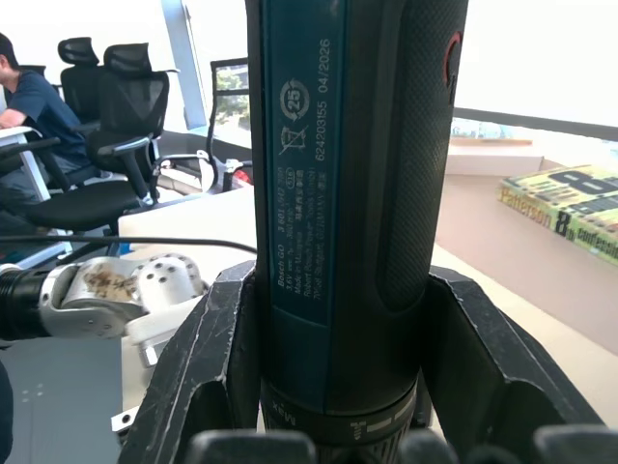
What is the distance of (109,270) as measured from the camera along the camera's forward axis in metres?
0.308

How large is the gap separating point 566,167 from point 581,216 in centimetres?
19.1

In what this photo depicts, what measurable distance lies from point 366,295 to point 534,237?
520mm

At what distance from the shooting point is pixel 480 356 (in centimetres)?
6.1

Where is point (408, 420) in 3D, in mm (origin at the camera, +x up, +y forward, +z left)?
(-44, 87, -23)

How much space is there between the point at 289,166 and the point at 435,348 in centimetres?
4.8

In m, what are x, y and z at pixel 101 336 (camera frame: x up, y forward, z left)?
(-0.083, 0.289, 0.159)

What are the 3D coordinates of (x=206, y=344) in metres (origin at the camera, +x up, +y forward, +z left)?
(-0.018, 0.061, 0.016)

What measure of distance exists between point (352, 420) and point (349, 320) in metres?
0.024

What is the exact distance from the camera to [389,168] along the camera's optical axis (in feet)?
0.192

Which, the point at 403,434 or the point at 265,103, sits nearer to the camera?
the point at 265,103

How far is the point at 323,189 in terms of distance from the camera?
0.060 metres

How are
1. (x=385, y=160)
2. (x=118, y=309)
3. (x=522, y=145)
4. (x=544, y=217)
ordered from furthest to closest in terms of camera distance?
(x=522, y=145)
(x=544, y=217)
(x=118, y=309)
(x=385, y=160)

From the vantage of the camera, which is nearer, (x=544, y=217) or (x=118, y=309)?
(x=118, y=309)

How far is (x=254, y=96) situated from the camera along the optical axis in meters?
0.063

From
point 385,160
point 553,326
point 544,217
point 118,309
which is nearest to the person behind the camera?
point 385,160

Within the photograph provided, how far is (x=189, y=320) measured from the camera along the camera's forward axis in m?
0.066

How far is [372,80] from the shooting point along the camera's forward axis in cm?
5.4

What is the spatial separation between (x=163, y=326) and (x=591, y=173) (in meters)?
0.647

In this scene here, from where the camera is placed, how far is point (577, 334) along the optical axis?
341 mm

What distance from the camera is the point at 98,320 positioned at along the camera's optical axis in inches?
11.27

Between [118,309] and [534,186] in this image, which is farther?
[534,186]

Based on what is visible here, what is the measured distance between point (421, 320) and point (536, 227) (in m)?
0.531
